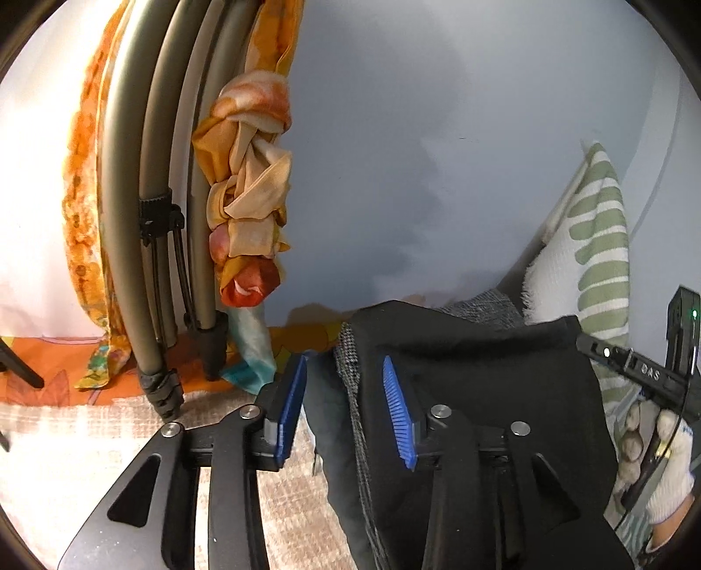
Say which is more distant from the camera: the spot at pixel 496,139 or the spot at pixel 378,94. the spot at pixel 496,139
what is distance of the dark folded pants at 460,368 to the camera 14.5 cm
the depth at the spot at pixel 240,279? 12.9 cm
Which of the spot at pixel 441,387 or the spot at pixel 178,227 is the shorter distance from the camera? the spot at pixel 178,227
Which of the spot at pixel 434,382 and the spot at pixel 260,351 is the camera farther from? the spot at pixel 260,351
